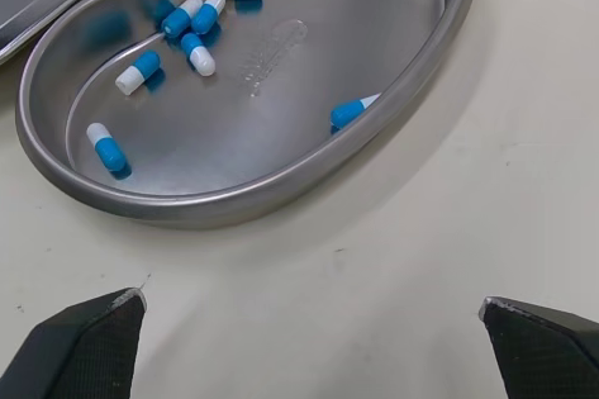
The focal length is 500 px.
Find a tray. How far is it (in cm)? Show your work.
Pixel: (222, 148)
Endpoints: (19, 98), (412, 98)
Apparent size = 412 - 19 = 393 px
Actual size ≈ 12.4 cm
Distance = focal length * actual size / apparent size = 500 * 12.4 / 393 = 15.8 cm
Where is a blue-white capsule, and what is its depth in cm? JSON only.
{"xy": [208, 13], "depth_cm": 19.0}
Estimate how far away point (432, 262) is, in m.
0.145
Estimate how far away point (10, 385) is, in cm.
6.4
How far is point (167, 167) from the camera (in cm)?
17.0
